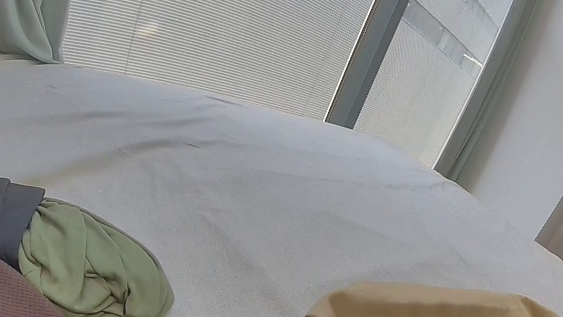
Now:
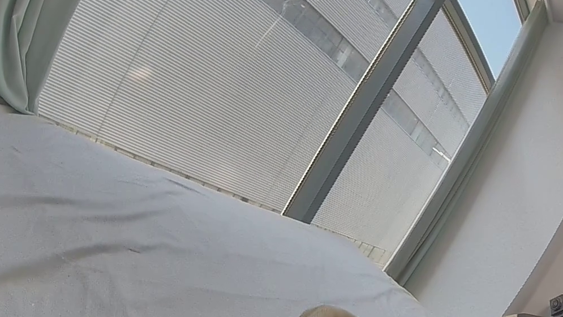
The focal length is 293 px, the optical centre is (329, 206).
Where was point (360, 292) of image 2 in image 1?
[416, 181]
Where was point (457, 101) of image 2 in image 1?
[483, 3]
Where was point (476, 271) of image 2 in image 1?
[522, 171]
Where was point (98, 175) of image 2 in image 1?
[139, 97]
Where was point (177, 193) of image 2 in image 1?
[219, 107]
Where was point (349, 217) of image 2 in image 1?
[390, 124]
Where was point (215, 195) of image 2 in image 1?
[256, 109]
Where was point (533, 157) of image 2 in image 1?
out of view
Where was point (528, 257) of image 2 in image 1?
out of view
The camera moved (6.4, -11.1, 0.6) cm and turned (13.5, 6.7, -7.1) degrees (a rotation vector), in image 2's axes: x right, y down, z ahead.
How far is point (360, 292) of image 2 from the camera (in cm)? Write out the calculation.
Match in image 1: (416, 181)
Lens distortion: small
With the camera's turn undone = (416, 181) rotated by (-13.5, -6.7, 7.1) degrees = (379, 259)
Parallax in y = 259 − 292 = -33 px
Pixels from centre = 259 − 206 = 53 px
Depth = (focal length × move down − pixels from centre × move ahead) / parallax = (293 × (-11.1) − 53 × 0.6) / (-33) = (-3252.3 − 31.8) / (-33) = -3284.1 / (-33) = 99.5 cm
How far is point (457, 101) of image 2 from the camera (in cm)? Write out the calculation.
Match in image 1: (483, 3)
Lens distortion: too large to triangulate
Depth ≈ 195.7 cm
